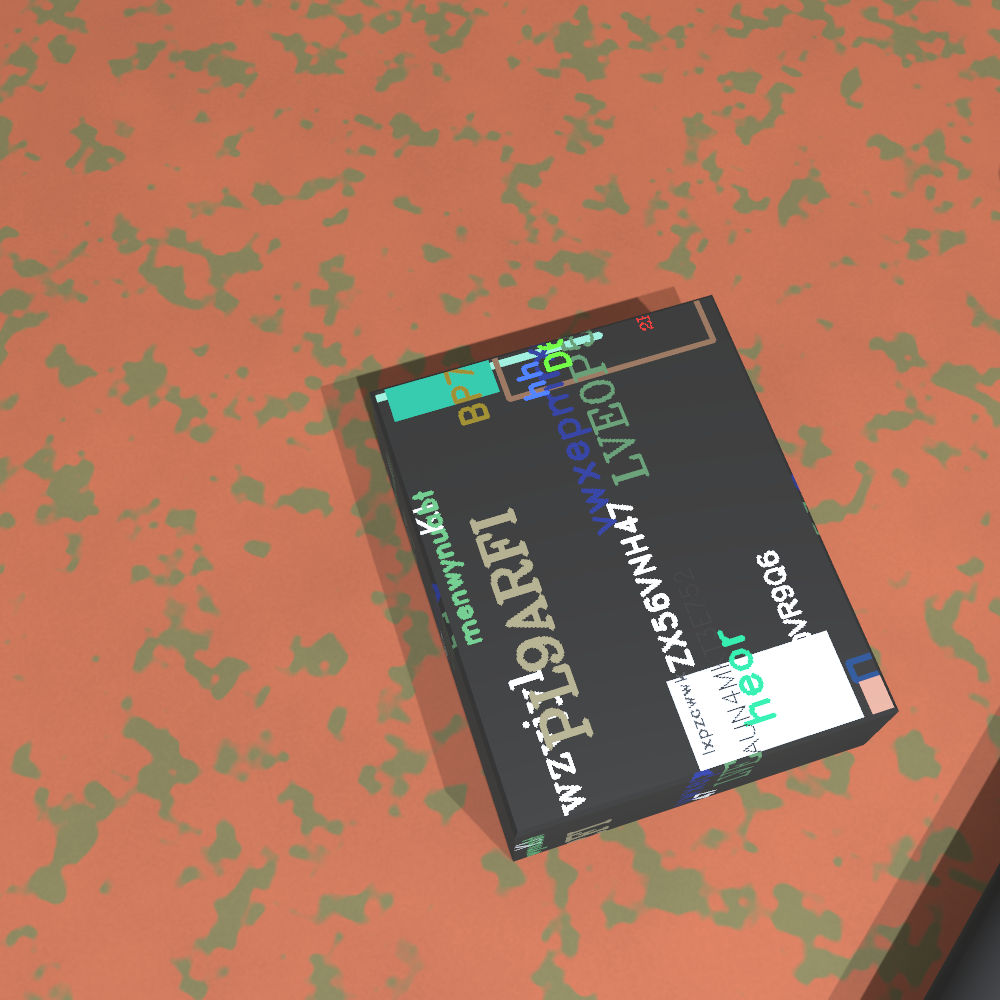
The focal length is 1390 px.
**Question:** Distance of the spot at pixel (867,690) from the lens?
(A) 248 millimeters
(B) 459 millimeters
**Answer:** A

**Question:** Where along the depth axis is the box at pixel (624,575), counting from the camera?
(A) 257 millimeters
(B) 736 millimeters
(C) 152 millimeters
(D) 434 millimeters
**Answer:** A

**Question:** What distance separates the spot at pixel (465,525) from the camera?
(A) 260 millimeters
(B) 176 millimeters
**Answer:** A

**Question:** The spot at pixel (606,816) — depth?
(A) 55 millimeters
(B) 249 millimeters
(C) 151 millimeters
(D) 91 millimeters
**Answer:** B

